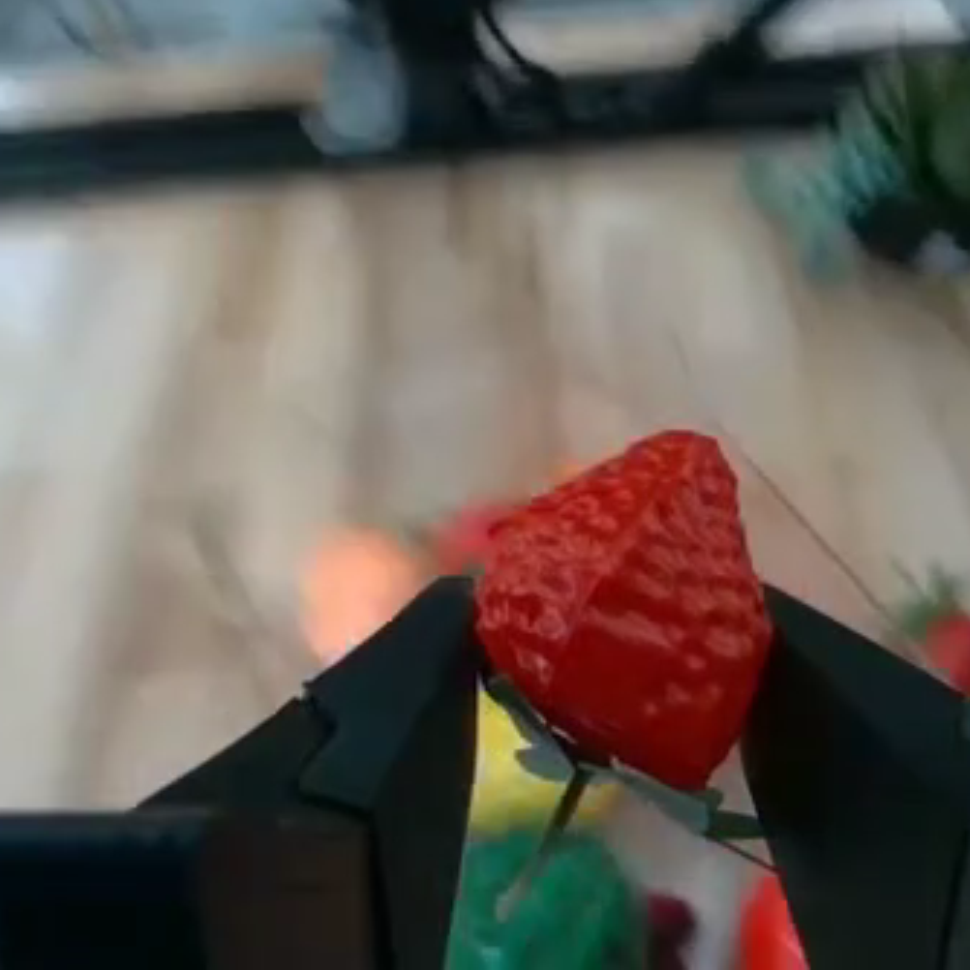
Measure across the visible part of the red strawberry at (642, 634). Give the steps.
Actual size ~ 2.8 cm
Endpoints: (477, 634), (771, 634)
Apparent size = 771 - 477 = 294 px
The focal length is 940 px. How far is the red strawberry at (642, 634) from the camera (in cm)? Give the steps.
Depth = focal length * actual size / apparent size = 940 * 2.8 / 294 = 9.0 cm
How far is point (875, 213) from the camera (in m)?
0.457
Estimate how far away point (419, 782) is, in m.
0.071
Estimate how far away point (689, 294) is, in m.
0.489
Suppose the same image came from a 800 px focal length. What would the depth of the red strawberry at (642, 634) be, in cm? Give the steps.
Depth = focal length * actual size / apparent size = 800 * 2.8 / 294 = 7.6 cm
